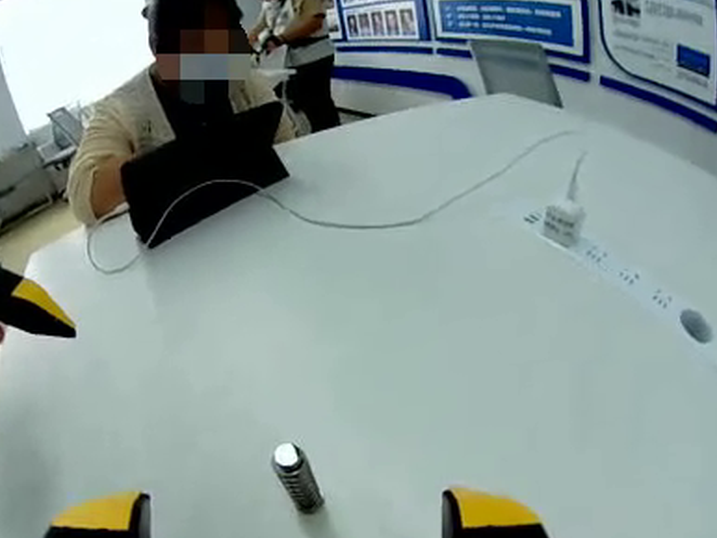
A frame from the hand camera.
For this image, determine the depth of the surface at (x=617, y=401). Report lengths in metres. 0.213 metres
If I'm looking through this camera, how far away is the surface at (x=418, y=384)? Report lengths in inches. 9.6 inches
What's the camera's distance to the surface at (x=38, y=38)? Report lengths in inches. 95.4 inches
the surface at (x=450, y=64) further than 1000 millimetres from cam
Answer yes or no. yes
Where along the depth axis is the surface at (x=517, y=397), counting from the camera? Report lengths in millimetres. 228 millimetres
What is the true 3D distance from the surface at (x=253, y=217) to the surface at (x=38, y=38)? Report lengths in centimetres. 428.3 centimetres
